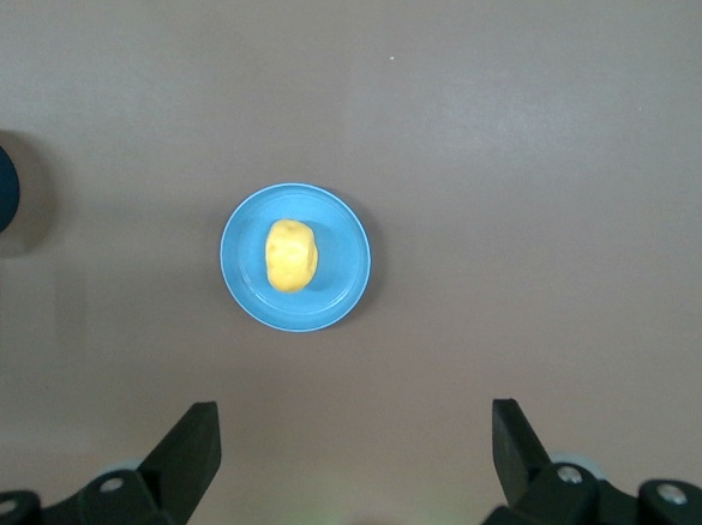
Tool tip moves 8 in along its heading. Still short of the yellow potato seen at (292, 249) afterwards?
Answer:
yes
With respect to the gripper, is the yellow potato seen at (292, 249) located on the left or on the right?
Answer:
left
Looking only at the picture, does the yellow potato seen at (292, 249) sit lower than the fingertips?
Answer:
no
